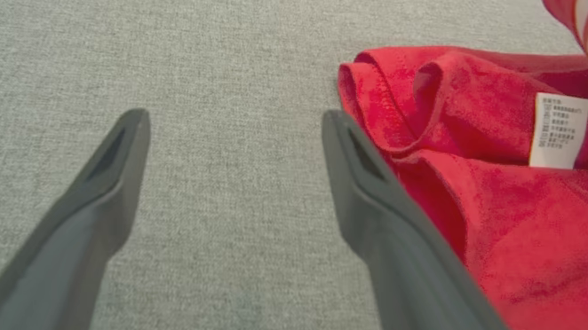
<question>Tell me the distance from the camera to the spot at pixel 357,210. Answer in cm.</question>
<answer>8.6 cm</answer>
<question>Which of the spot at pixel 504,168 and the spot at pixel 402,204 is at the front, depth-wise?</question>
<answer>the spot at pixel 402,204</answer>
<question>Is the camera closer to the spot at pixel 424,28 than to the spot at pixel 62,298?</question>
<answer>nope</answer>
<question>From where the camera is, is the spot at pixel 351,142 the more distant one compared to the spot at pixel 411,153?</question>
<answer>nope</answer>
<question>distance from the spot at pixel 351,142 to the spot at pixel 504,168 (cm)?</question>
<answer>12.1 cm</answer>
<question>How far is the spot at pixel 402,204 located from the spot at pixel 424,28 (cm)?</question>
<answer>21.2 cm</answer>
